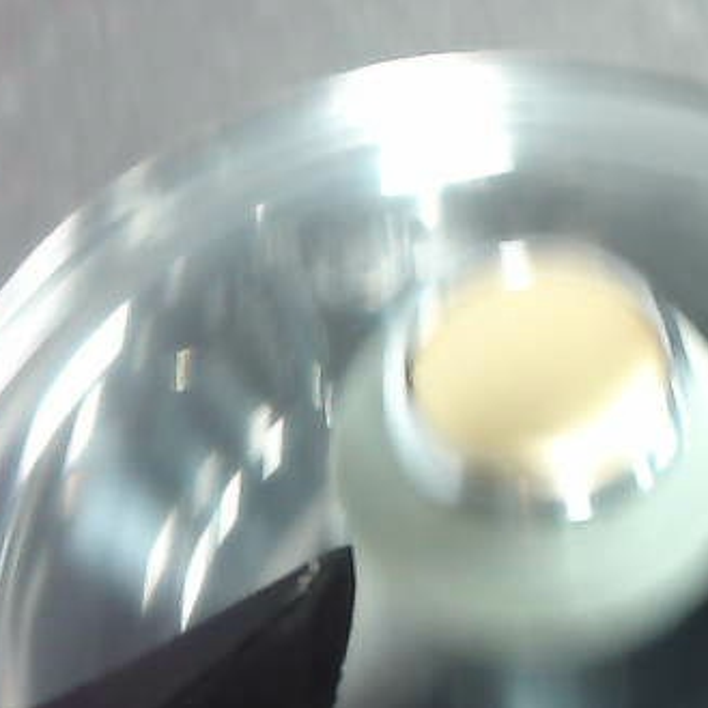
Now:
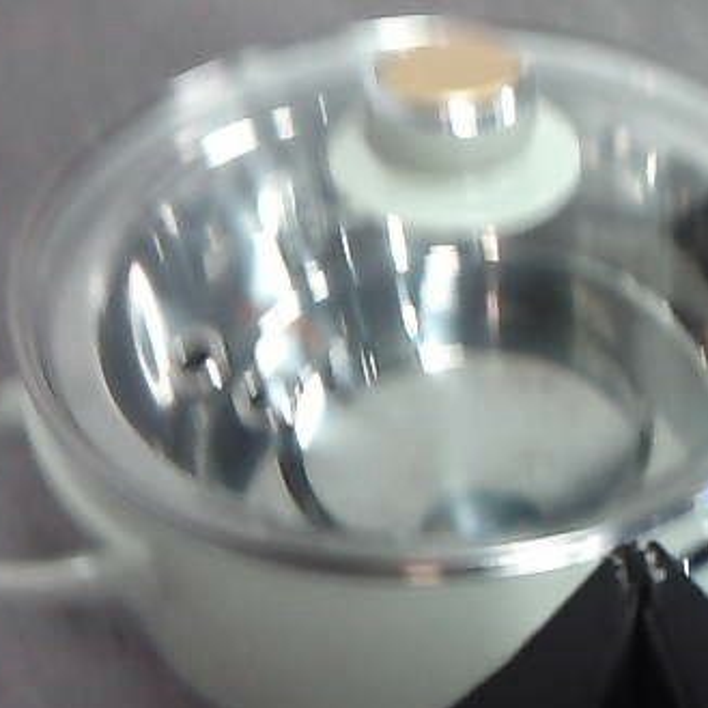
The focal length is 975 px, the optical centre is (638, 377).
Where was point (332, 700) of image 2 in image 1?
out of view
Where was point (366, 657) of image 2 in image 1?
out of view
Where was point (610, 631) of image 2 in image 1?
on the gripper
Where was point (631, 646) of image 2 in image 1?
on the gripper
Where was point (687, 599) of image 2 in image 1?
on the gripper
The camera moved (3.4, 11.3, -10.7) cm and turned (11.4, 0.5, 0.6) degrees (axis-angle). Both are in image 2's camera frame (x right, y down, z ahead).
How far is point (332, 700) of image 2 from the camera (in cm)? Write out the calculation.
Same point in image 1: out of view, so can't triangulate
Estimated depth ≈ 26.5 cm
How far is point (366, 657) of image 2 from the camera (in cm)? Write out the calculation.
Same point in image 1: out of view, so can't triangulate
Estimated depth ≈ 24.3 cm
